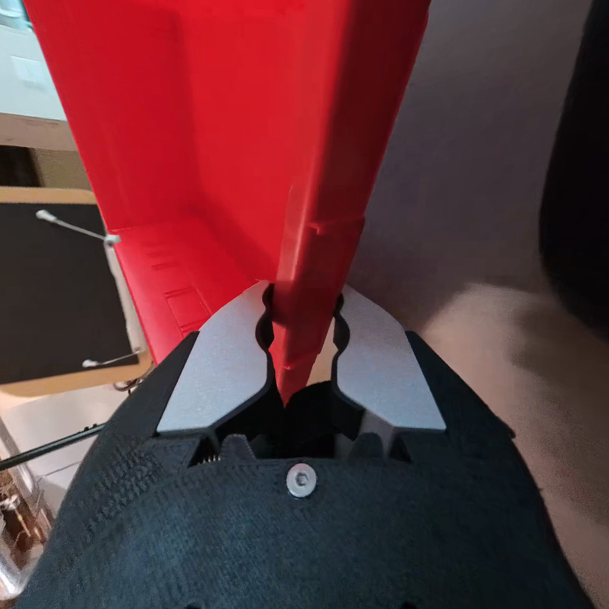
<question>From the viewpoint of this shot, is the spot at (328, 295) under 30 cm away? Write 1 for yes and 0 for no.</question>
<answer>1</answer>
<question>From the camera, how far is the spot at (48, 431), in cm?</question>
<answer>about 395.3 cm</answer>
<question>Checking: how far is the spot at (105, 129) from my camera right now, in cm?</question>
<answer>about 21.8 cm</answer>
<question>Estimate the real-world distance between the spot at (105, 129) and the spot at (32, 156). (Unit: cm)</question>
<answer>about 731.9 cm</answer>
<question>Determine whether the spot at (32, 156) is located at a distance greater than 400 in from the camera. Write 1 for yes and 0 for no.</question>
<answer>0</answer>
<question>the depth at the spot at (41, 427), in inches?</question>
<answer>about 153.4 in</answer>
